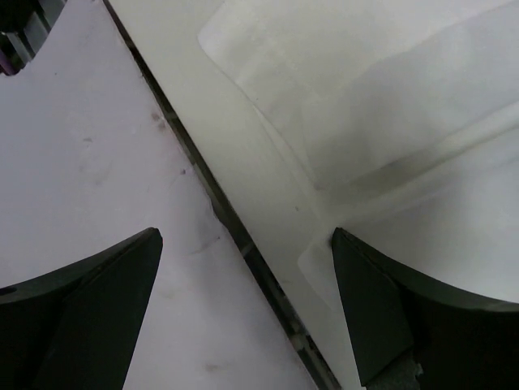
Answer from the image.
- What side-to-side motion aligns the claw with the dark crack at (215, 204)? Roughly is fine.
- left: 2 cm
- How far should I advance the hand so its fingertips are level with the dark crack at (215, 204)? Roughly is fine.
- about 4 cm
